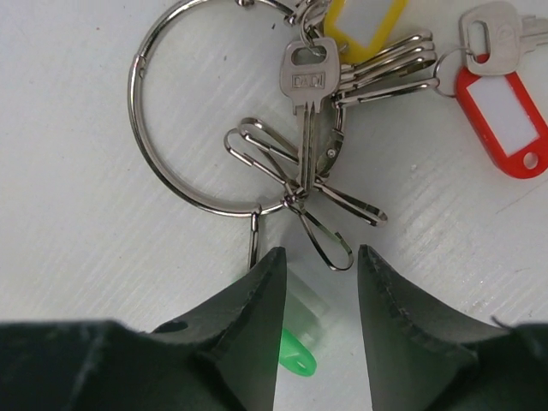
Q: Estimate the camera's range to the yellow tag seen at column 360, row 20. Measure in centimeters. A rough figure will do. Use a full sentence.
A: The camera is separated from the yellow tag seen at column 360, row 20 by 13 cm.
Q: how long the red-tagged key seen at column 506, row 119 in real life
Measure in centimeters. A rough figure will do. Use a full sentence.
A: Based on the photo, the length of the red-tagged key seen at column 506, row 119 is estimated at 4 cm.
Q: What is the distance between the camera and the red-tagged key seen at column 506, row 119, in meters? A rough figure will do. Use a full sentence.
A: The distance from the camera to the red-tagged key seen at column 506, row 119 is 0.14 m.
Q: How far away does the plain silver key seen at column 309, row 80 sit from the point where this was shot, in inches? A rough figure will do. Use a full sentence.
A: Relative to the camera, the plain silver key seen at column 309, row 80 sits at a depth of 5 in.
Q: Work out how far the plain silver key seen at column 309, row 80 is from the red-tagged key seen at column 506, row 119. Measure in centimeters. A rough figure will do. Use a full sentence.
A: The 3D distance between the plain silver key seen at column 309, row 80 and the red-tagged key seen at column 506, row 119 comes to 7 cm.
